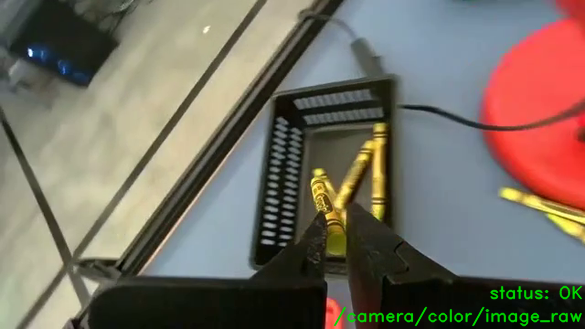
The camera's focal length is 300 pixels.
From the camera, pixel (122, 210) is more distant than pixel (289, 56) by 50.2 in.
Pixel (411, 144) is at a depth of 10.1 in.
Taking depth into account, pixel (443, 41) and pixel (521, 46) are 2.7 in apart.
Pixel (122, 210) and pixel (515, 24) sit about 71.1 in from each other.
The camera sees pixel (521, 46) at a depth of 8.7 in.
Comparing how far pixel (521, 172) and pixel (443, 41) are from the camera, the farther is pixel (443, 41).
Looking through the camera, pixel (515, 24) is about 9.9 in away.
